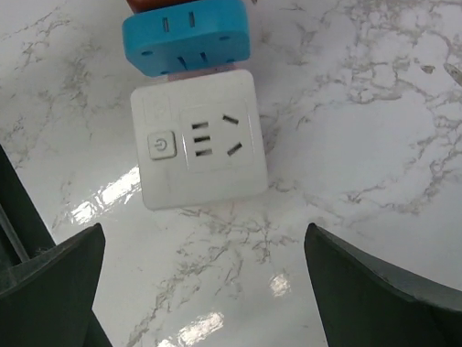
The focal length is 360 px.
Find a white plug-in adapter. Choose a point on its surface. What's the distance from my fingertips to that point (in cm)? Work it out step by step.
Where the fingertips would meet: pixel (203, 236), depth ≈ 14.9 cm
White plug-in adapter: pixel (198, 135), depth ≈ 16.4 cm
Ahead = object depth - fingertip depth = 16.4 - 14.9 = 1.5 cm
Right of the fingertips ≈ -0.3 cm
Down from the fingertips ≈ -4.4 cm
Straight-line distance = sqrt(ahead^2 + right^2 + down^2) = sqrt(1.5^2 + (-0.3)^2 + (-4.4)^2) = 4.7 cm
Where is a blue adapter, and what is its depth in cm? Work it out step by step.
Pixel: (196, 35)
Edges: (125, 48), (247, 25)
Size in the image = sqrt((247 - 125)^2 + (48 - 25)^2) = 124 px
Physical size ≈ 6.1 cm
Depth = focal length * physical size / size in the image = 360 * 6.1 / 124 = 17.7 cm
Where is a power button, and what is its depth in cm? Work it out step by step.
Pixel: (161, 142)
Edges: (160, 131), (163, 159)
Size in the image = sqrt((163 - 160)^2 + (159 - 131)^2) = 28 px
Physical size ≈ 1.3 cm
Depth = focal length * physical size / size in the image = 360 * 1.3 / 28 = 16.7 cm
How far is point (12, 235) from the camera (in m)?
0.271
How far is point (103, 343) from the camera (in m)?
0.259
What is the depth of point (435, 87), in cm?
23.3
